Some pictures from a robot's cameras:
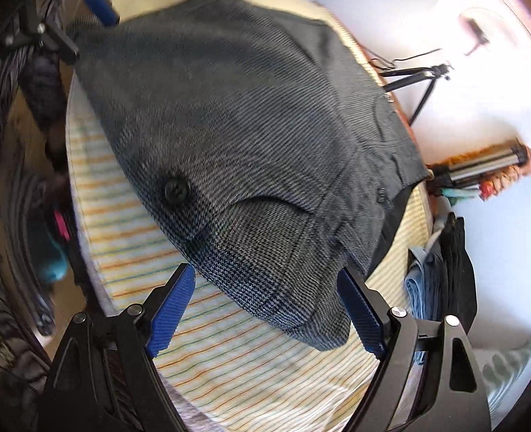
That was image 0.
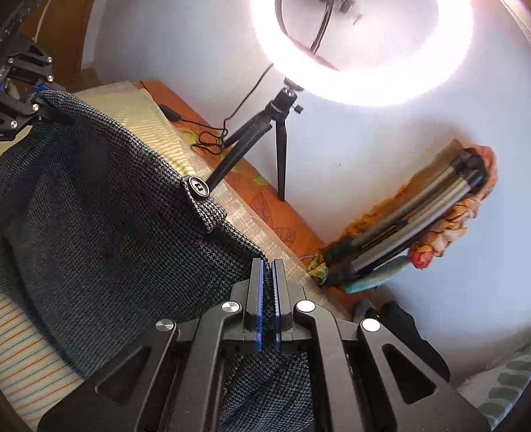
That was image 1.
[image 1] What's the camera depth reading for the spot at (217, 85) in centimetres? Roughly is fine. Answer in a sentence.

Measured from the camera, the spot at (217, 85) is 36 cm away.

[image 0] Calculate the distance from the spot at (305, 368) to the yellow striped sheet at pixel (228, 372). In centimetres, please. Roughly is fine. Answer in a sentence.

Between the spot at (305, 368) and the yellow striped sheet at pixel (228, 372), the distance is 8 cm.

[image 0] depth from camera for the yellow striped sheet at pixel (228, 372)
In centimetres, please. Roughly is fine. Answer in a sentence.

From the lens, the yellow striped sheet at pixel (228, 372) is about 13 cm away.

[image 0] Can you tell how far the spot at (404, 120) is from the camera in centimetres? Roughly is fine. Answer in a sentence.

The camera sees the spot at (404, 120) at a depth of 40 cm.

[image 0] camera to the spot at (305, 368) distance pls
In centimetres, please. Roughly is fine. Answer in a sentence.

The distance from the camera to the spot at (305, 368) is 16 cm.

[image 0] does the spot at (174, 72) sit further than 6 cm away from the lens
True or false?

true

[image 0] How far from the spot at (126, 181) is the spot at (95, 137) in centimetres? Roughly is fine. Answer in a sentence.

A string stretched from the spot at (95, 137) to the spot at (126, 181) would measure 5 cm.

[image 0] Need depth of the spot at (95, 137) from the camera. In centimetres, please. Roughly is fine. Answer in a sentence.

The spot at (95, 137) appears at a camera distance of 11 cm.

